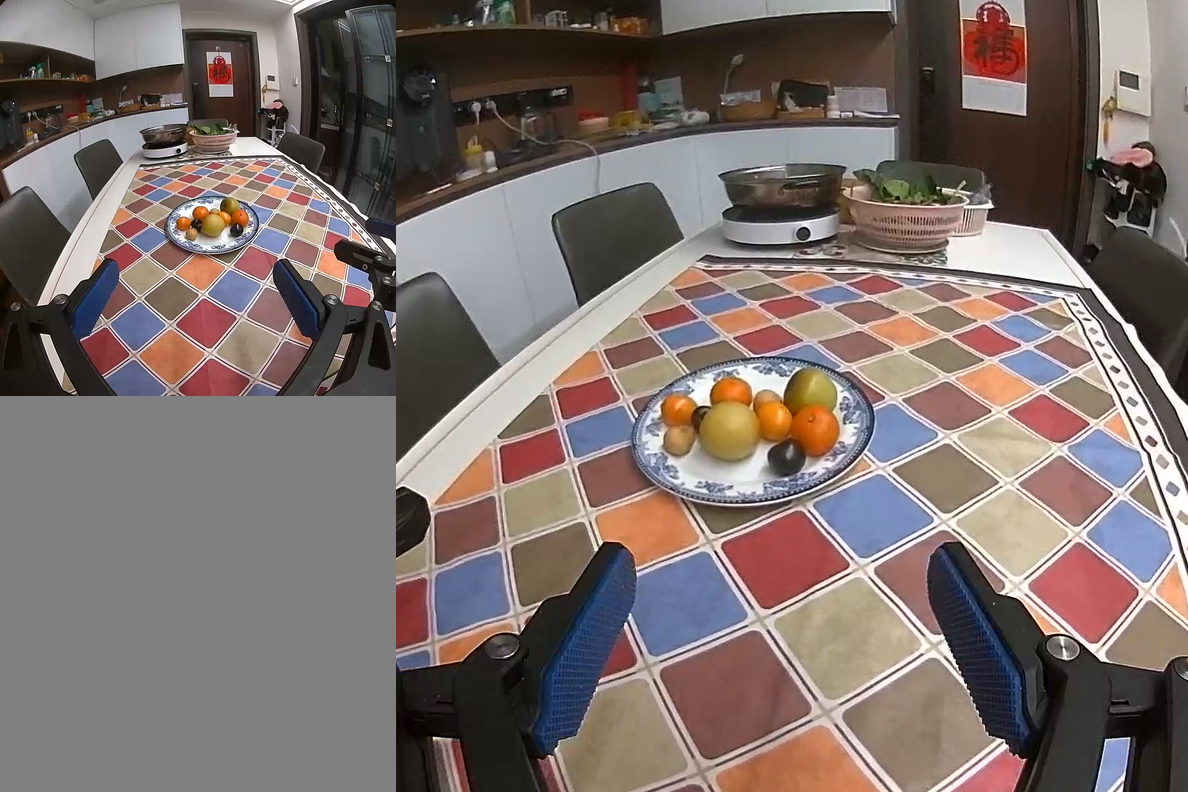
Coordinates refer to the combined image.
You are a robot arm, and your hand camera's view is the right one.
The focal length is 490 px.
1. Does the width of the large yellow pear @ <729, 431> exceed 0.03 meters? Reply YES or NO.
YES
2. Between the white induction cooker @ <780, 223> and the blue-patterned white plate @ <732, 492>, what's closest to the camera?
blue-patterned white plate
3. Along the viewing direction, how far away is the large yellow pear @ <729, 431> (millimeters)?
385
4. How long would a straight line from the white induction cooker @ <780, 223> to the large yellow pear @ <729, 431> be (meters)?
0.612
